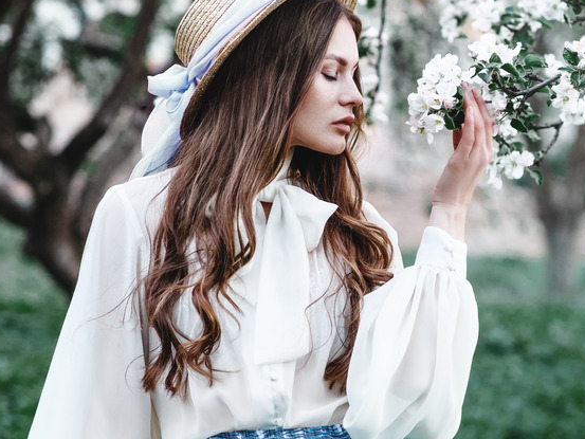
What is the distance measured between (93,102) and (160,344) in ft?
27.9

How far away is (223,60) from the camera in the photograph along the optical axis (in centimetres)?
173

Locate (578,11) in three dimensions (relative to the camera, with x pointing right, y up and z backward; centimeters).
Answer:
(69, 50, -218)

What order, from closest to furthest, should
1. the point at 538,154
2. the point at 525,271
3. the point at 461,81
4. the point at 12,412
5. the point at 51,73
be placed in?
the point at 461,81
the point at 538,154
the point at 12,412
the point at 51,73
the point at 525,271

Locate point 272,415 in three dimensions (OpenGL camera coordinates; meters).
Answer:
(-0.04, -0.36, -1.65)

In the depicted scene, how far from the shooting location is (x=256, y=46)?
1740 mm

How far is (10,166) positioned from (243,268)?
469cm

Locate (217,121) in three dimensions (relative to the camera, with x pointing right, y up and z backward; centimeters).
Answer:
(-15, 20, -178)

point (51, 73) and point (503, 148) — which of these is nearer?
point (503, 148)

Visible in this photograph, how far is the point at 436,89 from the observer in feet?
5.16

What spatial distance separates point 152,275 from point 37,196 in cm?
453

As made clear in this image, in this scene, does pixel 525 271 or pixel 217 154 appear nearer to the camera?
pixel 217 154

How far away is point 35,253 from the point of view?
19.8 ft

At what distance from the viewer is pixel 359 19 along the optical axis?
72.0 inches

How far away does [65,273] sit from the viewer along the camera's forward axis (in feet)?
19.7

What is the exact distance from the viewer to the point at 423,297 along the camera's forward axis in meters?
1.63

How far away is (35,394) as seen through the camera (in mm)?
6231

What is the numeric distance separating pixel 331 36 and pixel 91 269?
637 mm

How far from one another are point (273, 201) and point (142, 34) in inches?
163

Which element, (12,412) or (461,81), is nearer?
(461,81)

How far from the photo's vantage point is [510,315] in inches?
414

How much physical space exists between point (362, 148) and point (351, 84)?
0.40 m

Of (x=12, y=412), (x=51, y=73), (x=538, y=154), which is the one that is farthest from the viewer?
(x=51, y=73)
